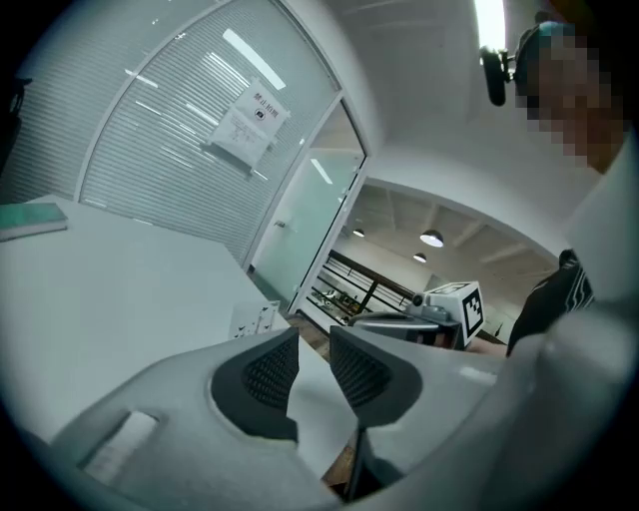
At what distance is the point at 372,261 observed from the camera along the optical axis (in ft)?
20.59

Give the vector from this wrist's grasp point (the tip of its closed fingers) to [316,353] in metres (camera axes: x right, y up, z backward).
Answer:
(-0.014, -0.227, -0.270)

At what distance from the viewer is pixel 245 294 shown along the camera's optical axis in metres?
0.48

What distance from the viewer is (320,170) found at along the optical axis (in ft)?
7.08

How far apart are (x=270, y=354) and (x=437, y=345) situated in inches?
7.58

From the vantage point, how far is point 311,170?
224.7cm

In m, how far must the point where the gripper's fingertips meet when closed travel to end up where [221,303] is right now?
0.40

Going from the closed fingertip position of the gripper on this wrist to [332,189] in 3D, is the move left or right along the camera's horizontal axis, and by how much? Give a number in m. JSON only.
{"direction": "right", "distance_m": 0.198}

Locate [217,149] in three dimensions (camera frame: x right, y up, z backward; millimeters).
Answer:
(-557, 583, -643)

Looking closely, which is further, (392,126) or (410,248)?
(410,248)

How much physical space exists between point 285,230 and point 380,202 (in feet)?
15.04

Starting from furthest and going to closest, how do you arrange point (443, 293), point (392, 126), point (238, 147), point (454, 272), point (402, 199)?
point (454, 272)
point (402, 199)
point (392, 126)
point (238, 147)
point (443, 293)

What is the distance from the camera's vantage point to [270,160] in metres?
0.91

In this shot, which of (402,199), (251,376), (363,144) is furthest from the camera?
(402,199)

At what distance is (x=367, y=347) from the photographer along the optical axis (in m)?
0.08

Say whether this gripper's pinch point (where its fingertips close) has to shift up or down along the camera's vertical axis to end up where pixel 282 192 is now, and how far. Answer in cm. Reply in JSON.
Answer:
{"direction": "up", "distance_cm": 52.3}

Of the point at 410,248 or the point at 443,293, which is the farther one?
the point at 410,248

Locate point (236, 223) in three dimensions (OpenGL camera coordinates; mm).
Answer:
(-545, 209, -925)

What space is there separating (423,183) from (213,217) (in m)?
2.23

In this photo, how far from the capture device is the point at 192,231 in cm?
72.1

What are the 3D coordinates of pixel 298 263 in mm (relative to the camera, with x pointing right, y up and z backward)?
(-277, -134, -2069)

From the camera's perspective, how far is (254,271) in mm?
2486

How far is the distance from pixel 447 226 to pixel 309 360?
5823 mm

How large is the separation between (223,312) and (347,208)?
1.87 metres

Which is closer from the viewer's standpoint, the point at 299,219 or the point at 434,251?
the point at 299,219

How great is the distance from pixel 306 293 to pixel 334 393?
178.3cm

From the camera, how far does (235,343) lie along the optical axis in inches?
2.82
